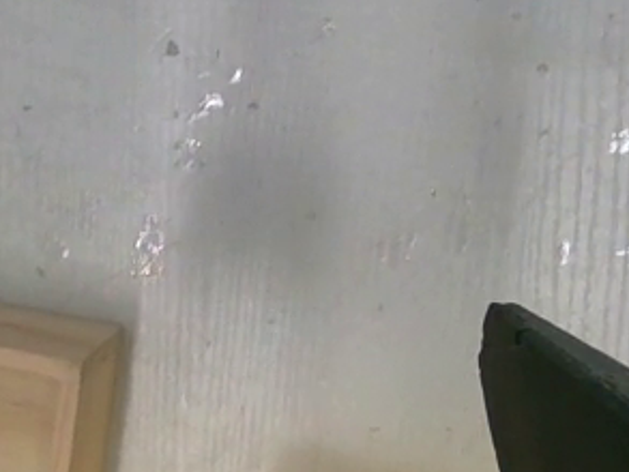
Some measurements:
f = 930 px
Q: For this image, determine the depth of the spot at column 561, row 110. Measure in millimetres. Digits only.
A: 291
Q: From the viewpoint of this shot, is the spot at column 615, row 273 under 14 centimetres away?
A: no
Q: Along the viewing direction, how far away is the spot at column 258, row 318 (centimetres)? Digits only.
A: 30.3
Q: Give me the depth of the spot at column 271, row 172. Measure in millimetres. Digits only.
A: 297
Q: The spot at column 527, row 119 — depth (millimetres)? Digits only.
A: 291
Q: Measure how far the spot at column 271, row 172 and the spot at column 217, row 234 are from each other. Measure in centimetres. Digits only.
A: 2.7
